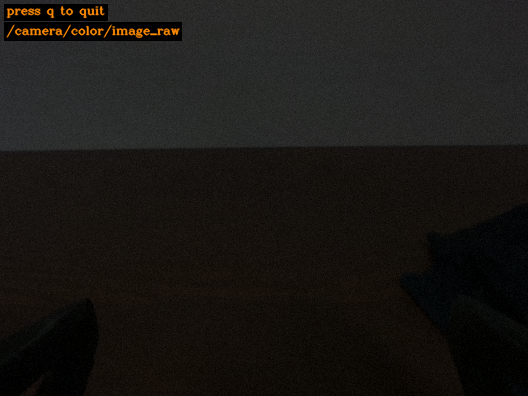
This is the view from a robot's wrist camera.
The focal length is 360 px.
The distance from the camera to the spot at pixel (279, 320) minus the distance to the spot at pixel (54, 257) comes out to -3.0 inches.
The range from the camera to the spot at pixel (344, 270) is 14.0 inches.
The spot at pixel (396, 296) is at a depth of 12.8 inches.
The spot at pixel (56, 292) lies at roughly 13.3 inches from the camera.
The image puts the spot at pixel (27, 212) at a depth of 18.0 inches.
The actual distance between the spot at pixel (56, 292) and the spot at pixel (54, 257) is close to 2.3 inches.
